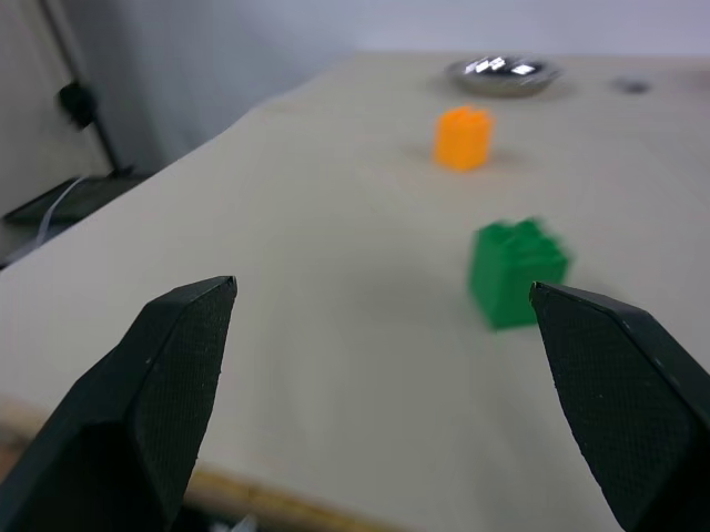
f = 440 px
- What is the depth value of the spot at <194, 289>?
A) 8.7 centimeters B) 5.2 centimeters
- A
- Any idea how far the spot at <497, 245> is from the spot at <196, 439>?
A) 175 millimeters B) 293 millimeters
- A
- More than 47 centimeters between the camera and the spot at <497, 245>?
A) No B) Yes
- A
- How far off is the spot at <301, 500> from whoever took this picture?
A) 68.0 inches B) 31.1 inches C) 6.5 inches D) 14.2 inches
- C
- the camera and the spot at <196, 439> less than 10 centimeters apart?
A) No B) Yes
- B
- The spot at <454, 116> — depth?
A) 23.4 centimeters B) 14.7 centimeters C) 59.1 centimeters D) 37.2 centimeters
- D
